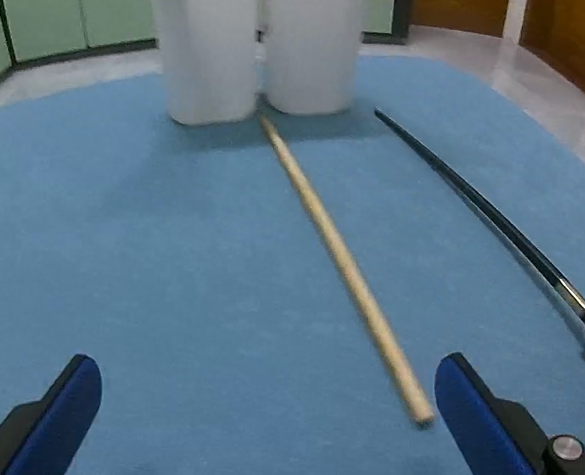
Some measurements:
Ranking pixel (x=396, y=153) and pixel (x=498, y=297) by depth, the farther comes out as pixel (x=396, y=153).
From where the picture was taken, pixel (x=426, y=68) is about 416 mm away.
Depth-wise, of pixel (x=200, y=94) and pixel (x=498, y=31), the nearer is pixel (x=200, y=94).
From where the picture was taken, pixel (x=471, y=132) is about 311 mm away.
